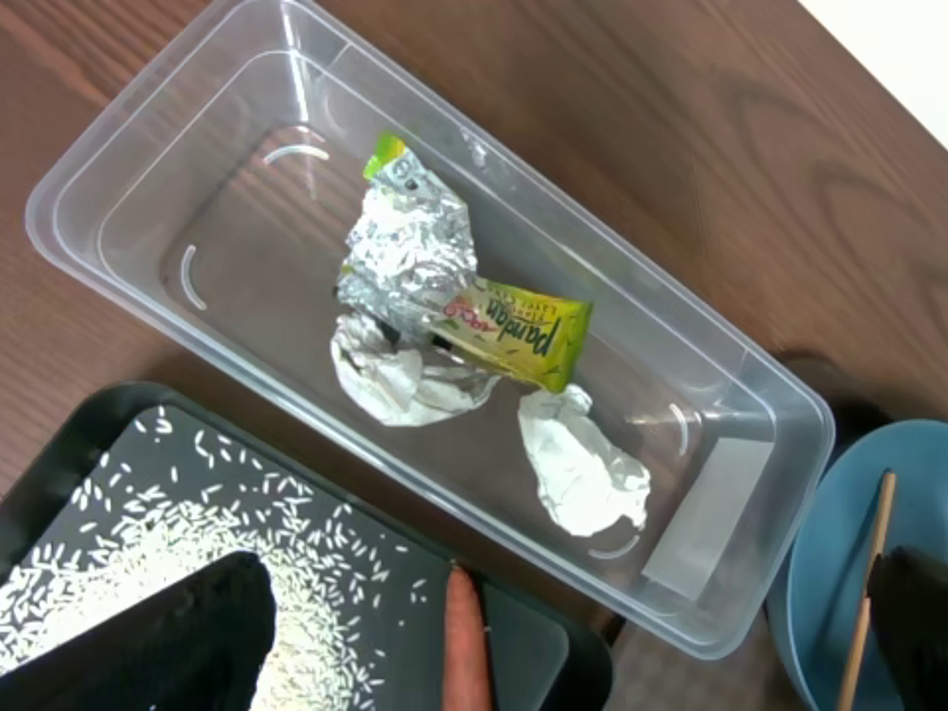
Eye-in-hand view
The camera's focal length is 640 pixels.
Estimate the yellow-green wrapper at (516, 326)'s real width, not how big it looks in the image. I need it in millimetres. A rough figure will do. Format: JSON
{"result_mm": 68}
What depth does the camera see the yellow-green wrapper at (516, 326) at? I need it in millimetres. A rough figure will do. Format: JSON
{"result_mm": 322}
